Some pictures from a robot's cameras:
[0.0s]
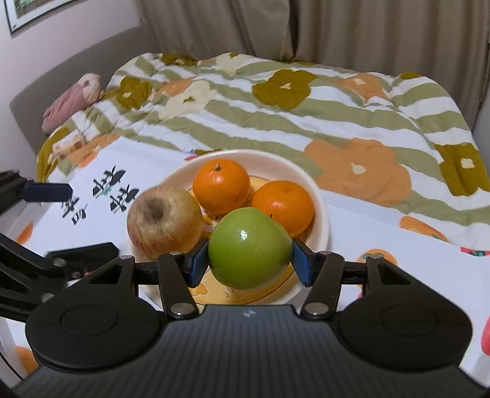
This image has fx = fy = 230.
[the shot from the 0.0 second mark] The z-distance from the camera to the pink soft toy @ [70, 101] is 32.3 inches.
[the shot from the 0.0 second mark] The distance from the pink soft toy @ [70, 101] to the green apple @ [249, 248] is 48.1 inches.
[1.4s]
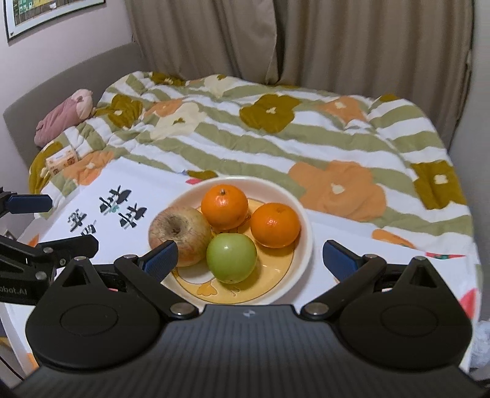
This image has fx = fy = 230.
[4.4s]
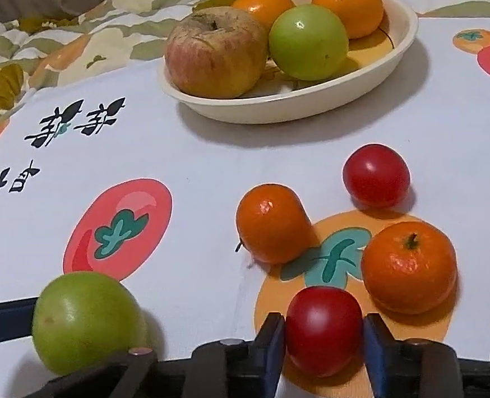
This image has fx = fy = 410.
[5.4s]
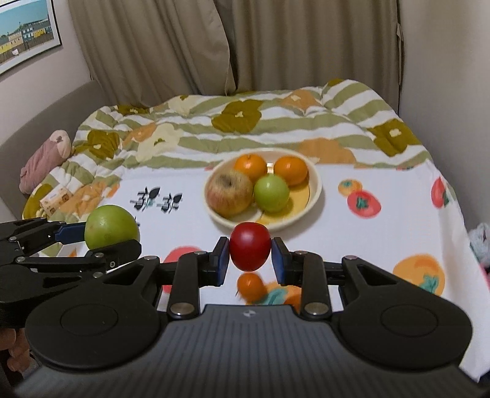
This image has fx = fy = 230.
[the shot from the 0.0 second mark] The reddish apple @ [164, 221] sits 7.2 inches from the camera.
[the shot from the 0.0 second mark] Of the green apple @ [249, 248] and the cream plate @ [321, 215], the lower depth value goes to the green apple.
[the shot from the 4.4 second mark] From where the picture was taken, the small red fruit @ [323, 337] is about 5.0 inches away.
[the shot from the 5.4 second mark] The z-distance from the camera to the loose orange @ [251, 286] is 9.7 inches.
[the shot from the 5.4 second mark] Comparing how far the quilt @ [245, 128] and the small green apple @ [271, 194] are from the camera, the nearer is the small green apple.
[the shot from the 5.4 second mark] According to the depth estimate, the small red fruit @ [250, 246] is 5.2 inches from the camera.
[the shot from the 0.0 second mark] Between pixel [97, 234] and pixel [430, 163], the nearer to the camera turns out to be pixel [97, 234].
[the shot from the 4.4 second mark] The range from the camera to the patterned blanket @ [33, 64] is 43.4 inches.
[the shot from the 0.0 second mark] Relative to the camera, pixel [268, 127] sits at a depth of 26.7 inches.
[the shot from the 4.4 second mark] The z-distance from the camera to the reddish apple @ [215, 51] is 10.0 inches.
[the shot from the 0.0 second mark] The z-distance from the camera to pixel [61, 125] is 31.0 inches.
